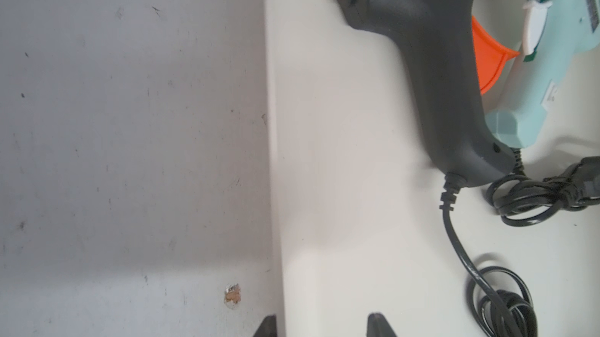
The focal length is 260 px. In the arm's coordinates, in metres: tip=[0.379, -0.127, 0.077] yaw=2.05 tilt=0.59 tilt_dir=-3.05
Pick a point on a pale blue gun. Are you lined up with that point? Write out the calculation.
Pale blue gun: pixel (568, 7)
Going straight down, the gripper lands at: (277, 266)
Offset right in the picture: about 0.153 m
Offset up in the picture: about 0.134 m
Picture right, in the arm's axes = (cos(yaw), sin(yaw)) = (cos(2.05), sin(2.05)) = (-0.461, 0.887)
Picture up, in the arm's axes = (-sin(yaw), cos(yaw)) = (-0.887, -0.461)
Move = offset right * picture right + offset up * picture up = 0.153 * (-0.461, 0.887) + 0.134 * (-0.887, -0.461) = (-0.189, 0.074) m
New position = tip + move = (0.379, -0.127) + (-0.189, 0.074) = (0.190, -0.053) m
Length of the move = sqrt((-0.189)^2 + 0.074^2) = 0.203 m
Lined up (within 0.02 m)? 0.203 >= 0.02, so no
